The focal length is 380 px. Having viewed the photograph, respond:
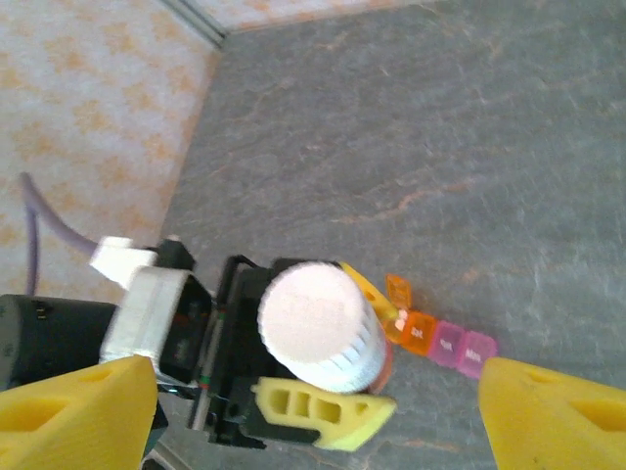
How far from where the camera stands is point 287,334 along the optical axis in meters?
0.141

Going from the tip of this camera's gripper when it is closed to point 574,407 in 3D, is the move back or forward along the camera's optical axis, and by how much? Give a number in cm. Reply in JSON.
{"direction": "back", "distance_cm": 2.5}

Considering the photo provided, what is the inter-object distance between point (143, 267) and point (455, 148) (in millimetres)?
377

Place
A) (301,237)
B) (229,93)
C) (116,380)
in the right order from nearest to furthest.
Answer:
(116,380) → (301,237) → (229,93)

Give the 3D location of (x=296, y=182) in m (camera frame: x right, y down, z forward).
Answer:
(-0.029, -0.071, 0.552)

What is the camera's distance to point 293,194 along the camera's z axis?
1.807 ft

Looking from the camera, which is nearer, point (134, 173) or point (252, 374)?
point (252, 374)

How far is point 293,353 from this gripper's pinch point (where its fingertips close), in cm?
4.5

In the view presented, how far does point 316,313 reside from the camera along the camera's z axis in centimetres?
14.2

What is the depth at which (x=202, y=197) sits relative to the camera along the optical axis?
25.97 inches

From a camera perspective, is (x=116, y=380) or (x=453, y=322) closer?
(x=116, y=380)

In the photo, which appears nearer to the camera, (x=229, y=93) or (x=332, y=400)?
(x=332, y=400)

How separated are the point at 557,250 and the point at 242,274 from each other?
0.304 meters

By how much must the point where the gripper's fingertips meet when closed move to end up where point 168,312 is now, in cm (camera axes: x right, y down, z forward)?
(-5.8, -0.4, 5.5)

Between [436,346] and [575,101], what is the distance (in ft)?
0.924

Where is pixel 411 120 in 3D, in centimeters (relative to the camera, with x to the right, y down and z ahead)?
(11.8, -13.8, 47.6)

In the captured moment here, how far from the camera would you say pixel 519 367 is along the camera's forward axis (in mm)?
83

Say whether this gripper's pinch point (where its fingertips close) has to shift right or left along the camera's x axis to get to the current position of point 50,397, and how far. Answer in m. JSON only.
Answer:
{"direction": "left", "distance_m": 0.050}

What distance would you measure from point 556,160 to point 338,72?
1.044 ft

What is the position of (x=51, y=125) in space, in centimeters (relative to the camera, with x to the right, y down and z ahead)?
(-41.1, -16.4, 58.5)

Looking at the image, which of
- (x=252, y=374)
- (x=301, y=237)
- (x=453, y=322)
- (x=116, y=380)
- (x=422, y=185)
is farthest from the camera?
(x=301, y=237)

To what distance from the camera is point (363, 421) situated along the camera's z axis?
0.168 meters

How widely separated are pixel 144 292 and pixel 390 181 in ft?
1.203

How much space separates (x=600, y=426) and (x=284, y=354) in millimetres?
93

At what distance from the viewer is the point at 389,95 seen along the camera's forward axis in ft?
1.647

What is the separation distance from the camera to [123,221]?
2.308 feet

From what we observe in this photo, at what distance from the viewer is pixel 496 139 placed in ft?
1.356
